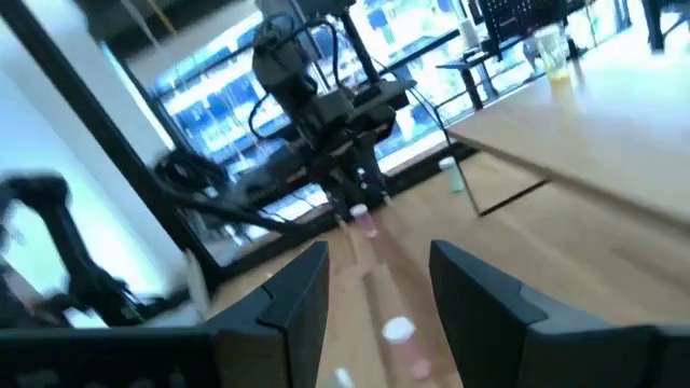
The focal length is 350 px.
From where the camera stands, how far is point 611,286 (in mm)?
324

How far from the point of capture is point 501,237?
0.461m

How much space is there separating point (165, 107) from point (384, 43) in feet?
7.035

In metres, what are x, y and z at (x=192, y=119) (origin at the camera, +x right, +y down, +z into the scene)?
(-1.390, -0.656, 3.007)

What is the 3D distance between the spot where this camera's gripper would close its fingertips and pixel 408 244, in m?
0.458

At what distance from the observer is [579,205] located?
443 mm

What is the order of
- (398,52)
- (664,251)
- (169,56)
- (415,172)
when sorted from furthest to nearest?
(398,52), (169,56), (415,172), (664,251)

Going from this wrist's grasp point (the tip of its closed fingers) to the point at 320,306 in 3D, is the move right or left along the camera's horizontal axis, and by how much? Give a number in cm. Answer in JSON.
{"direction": "left", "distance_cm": 1.8}

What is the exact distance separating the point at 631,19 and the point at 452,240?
13.900 ft

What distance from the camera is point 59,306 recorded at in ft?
2.264

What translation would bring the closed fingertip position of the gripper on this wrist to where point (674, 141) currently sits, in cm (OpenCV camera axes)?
(20.2, -5.4, 11.9)

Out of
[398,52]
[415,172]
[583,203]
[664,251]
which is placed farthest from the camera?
[398,52]

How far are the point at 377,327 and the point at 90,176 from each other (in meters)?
2.264

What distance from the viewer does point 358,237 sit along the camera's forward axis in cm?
65.7

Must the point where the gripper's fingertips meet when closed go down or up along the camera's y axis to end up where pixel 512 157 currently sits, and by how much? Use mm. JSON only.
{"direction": "up", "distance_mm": 52}

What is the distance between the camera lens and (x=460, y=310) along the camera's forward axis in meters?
0.083

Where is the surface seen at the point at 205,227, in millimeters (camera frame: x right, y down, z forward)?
(-329, 74, 775)

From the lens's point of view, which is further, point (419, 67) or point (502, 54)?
point (419, 67)

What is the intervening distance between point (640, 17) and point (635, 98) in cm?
425.9

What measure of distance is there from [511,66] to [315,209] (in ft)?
8.397

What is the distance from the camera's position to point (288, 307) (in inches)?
2.54

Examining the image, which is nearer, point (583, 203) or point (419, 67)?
point (583, 203)

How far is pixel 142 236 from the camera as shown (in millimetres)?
2152

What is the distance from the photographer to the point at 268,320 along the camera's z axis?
6.0cm

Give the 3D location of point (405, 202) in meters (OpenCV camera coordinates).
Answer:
(0.107, 0.015, 0.698)

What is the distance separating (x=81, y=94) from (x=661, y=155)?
802 mm
